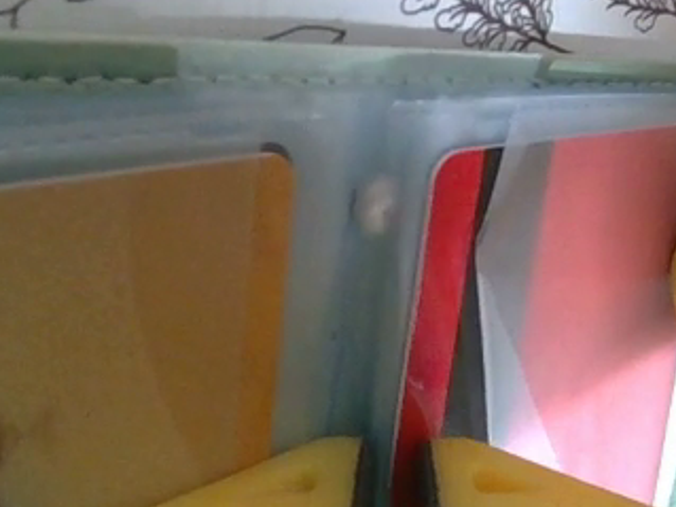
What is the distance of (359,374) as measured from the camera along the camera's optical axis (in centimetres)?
8.6

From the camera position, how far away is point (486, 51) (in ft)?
0.288

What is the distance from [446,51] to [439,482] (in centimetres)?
4.3

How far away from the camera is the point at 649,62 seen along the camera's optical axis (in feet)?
0.342

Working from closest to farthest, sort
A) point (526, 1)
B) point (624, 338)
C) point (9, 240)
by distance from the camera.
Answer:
point (9, 240) < point (526, 1) < point (624, 338)

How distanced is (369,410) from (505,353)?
0.060 feet

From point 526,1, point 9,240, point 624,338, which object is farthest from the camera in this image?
point 624,338

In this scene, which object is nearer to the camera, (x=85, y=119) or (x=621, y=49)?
(x=85, y=119)

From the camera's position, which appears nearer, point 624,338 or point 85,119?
point 85,119

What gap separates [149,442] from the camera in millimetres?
73

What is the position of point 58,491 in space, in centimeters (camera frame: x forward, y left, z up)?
(6.9, 2.2, -1.9)

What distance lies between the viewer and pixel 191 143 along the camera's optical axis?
67 millimetres

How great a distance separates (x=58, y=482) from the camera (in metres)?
0.069

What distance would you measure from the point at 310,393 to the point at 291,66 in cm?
3.2

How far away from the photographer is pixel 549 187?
9.1cm

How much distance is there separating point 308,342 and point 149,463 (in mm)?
18

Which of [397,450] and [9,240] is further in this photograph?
[397,450]

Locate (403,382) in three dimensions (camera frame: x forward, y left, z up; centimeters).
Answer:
(8.6, -0.7, -1.3)

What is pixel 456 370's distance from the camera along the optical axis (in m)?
0.091

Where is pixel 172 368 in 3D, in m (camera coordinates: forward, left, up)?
(0.072, 0.014, -0.009)

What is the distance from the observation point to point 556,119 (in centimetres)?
8.9
